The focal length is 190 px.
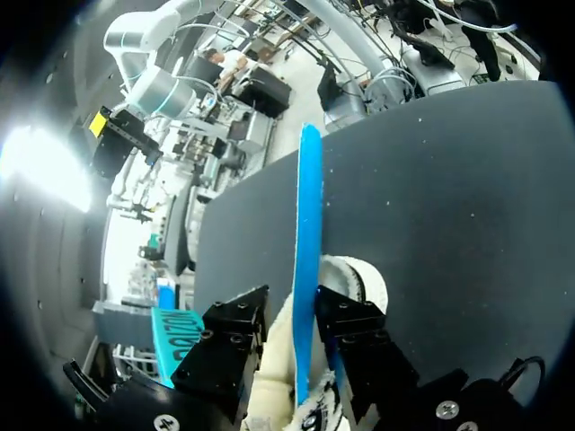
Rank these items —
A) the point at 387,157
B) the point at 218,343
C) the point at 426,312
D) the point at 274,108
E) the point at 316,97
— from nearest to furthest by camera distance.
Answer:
the point at 218,343
the point at 426,312
the point at 387,157
the point at 316,97
the point at 274,108

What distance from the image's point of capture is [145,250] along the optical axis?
3.675 m

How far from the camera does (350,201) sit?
199 mm

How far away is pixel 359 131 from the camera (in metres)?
0.208

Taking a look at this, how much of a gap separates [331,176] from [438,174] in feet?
0.427

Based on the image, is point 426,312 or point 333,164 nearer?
point 426,312

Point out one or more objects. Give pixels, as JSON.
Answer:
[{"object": "insole", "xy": [307, 225]}]

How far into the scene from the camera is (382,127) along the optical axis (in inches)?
7.24

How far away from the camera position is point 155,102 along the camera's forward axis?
0.926 feet

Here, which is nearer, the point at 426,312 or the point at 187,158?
the point at 426,312

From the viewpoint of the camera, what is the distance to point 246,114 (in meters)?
1.822

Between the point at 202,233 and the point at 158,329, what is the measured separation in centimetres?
36.5

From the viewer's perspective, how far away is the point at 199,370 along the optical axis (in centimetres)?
4.7

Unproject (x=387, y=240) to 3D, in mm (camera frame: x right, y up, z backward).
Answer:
(87, -18, -159)

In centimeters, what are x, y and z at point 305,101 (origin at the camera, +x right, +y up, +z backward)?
(12.4, 121.9, -166.7)

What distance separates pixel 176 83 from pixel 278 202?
0.383 meters

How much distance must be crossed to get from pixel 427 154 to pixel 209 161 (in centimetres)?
332.7

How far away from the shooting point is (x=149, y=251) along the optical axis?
3724mm
